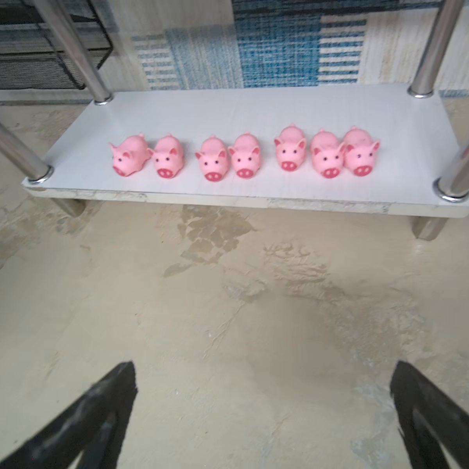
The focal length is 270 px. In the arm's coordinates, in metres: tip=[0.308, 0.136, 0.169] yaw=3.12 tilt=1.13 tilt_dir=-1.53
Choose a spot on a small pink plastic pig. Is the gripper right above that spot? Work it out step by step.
Small pink plastic pig: pixel (212, 155)
Spot straight below the gripper: (285, 420)
Gap right in the image ≈ -0.057 m
Gap up in the image ≈ 0.207 m
Image right, in the arm's axes = (cos(yaw), sin(yaw)) = (cos(3.12), sin(3.12)) = (-1.000, 0.022)
Image up, in the arm's axes = (-sin(yaw), cos(yaw)) = (-0.022, -1.000)
Move = gap right × image right + gap up × image up = -0.057 × (-1.000, 0.022) + 0.207 × (-0.022, -1.000) = (0.052, -0.208) m
Goal = tip + move = (0.308, 0.136) + (0.052, -0.208) = (0.360, -0.072) m
Length of the move = √(0.052² + (-0.208)²) = 0.214 m
Lined up (within 0.02 m)? 0.214 ≥ 0.02, so no
